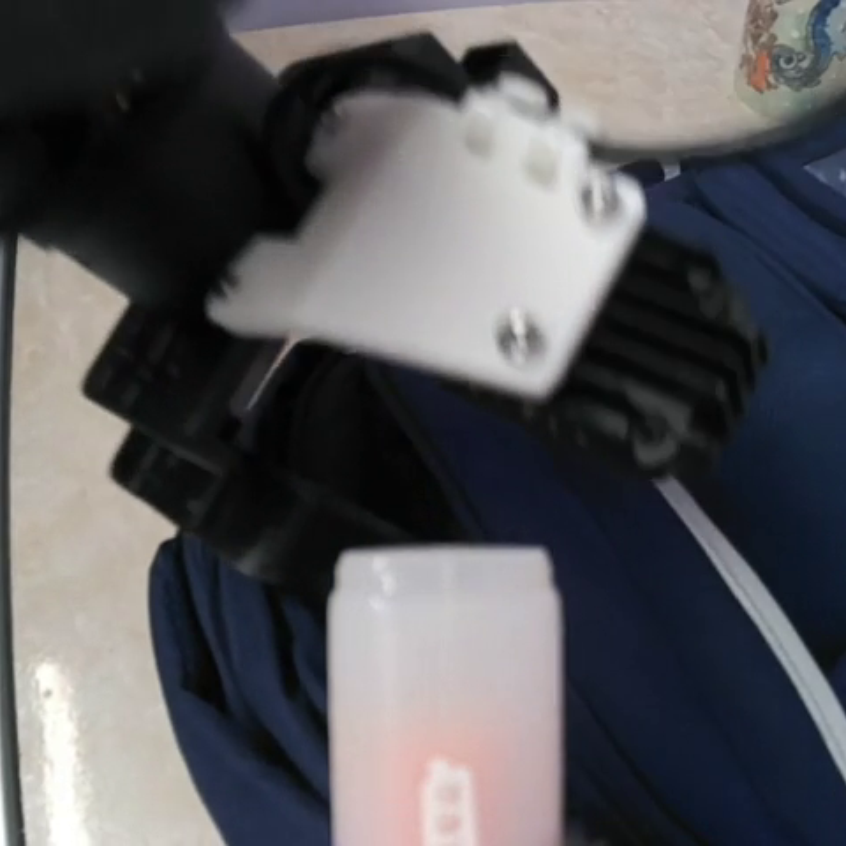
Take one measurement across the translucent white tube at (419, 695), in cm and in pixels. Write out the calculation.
Real size ≈ 2.5 cm
Endpoints: (328, 695), (563, 695)
Apparent size = 563 - 328 = 235 px
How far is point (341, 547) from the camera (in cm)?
19.3
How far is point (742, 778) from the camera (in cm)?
20.2
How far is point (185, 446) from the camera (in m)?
0.168
